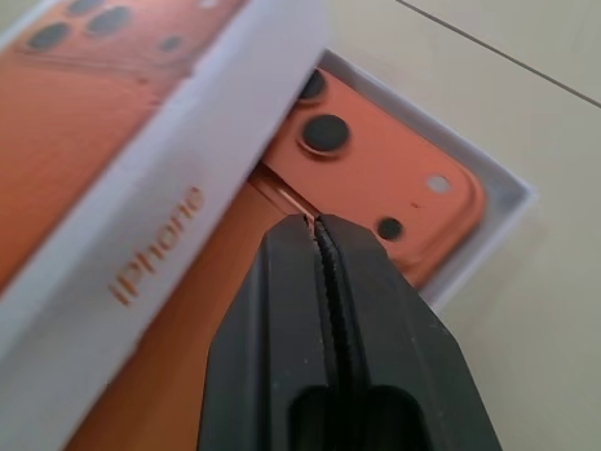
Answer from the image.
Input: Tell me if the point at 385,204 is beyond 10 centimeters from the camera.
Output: yes
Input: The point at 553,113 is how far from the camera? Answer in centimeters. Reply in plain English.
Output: The camera is separated from the point at 553,113 by 19.6 centimeters.
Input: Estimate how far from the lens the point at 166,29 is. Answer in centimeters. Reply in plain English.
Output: The point at 166,29 lies at roughly 14.5 centimeters from the camera.
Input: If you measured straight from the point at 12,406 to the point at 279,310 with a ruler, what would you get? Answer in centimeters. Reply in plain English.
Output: The estimated distance from the point at 279,310 to the point at 12,406 is 6.3 centimeters.
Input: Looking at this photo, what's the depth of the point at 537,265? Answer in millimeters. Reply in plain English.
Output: The z-distance from the camera to the point at 537,265 is 156 millimeters.
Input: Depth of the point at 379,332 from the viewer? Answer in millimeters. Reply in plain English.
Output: The depth of the point at 379,332 is 65 millimeters.
